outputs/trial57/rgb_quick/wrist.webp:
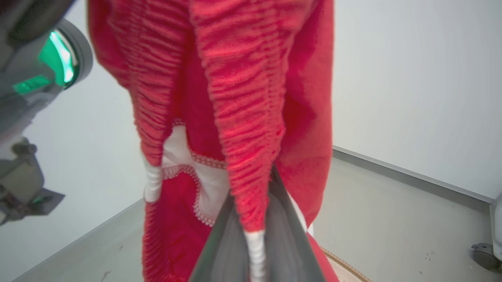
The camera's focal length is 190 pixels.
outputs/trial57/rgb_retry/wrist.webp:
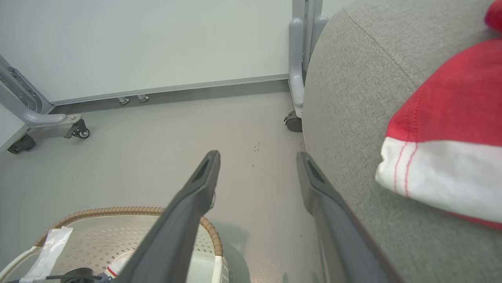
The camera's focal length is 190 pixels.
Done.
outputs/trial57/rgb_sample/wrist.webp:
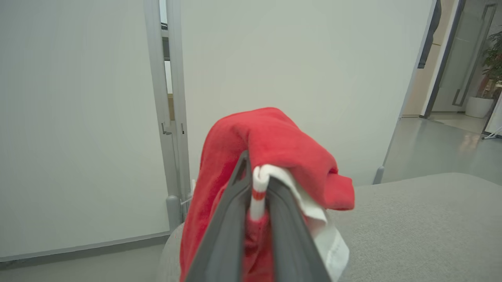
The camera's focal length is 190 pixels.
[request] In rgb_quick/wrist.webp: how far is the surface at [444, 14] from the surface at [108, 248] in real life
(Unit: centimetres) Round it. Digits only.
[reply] 125
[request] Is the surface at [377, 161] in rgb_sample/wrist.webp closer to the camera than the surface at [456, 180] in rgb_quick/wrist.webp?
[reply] no
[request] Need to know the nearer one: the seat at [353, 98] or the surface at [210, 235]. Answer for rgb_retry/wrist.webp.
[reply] seat at [353, 98]
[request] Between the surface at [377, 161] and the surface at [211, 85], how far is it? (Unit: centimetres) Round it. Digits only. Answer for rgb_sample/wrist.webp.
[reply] 85
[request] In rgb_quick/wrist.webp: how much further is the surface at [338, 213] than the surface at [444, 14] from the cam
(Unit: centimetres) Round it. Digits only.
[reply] 25
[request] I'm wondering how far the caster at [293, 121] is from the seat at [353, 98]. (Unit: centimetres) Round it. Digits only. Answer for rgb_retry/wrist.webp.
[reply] 38
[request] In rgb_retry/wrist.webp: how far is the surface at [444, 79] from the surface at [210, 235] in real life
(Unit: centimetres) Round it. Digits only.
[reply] 28
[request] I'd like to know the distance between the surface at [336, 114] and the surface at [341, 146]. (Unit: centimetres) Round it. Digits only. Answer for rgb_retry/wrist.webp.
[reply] 4
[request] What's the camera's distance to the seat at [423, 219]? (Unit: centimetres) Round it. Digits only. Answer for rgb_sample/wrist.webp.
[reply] 43
